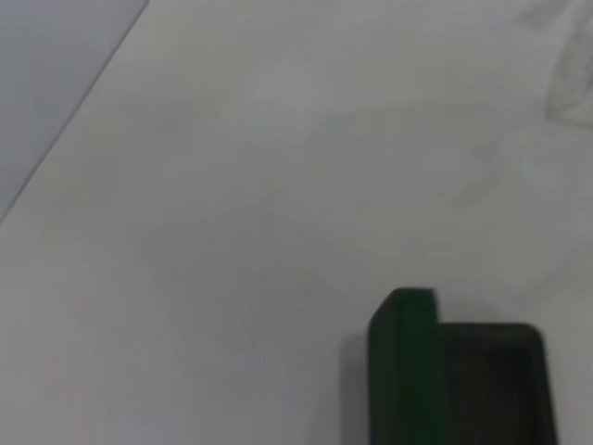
Prompt: How far from the camera would you say the spot at x=37, y=421 is? Round it. Answer in a sentence.
Response: The depth of the spot at x=37, y=421 is 32 cm.

Prompt: What depth would a depth sensor at the camera report for the spot at x=315, y=113? Round it. Answer in a sentence.
Response: The camera is separated from the spot at x=315, y=113 by 36 cm.

Prompt: Estimate the real-world distance between the spot at x=315, y=113 and the spot at x=315, y=155. Round it. Answer in a sentence.
Response: The spot at x=315, y=113 and the spot at x=315, y=155 sit about 3 cm from each other.

Prompt: Identify whichever of the spot at x=208, y=186 and the spot at x=508, y=314 lies farther from the camera. Answer in a sentence.
Response: Measured from the camera, the farther of the spot at x=208, y=186 and the spot at x=508, y=314 is the spot at x=208, y=186.

